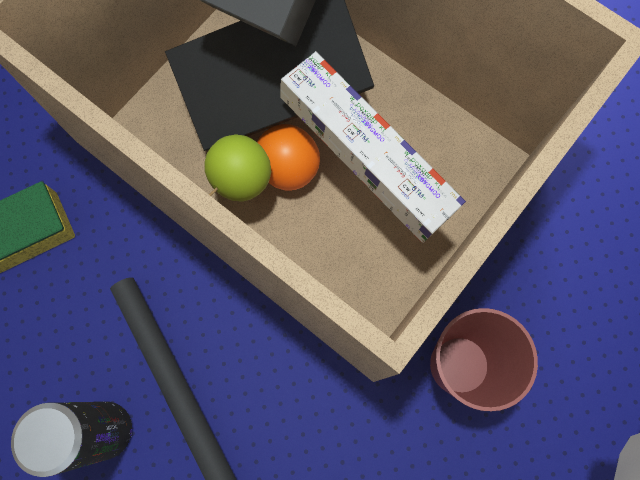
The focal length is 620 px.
Q: distance between the can @ 69,436 and the box @ 253,68? In centimeters, please. Just the number.

34.6

Q: distance between the point at 13,32 and the point at 188,199? In centimeters, please. Just the number.

21.1

Q: distance between the cup @ 485,360 and the point at 520,347? In centimeters, please. Just the number.

8.2

Q: distance between the point at 292,201 and the point at 549,122? In centimeters, please. Just the number.

26.0

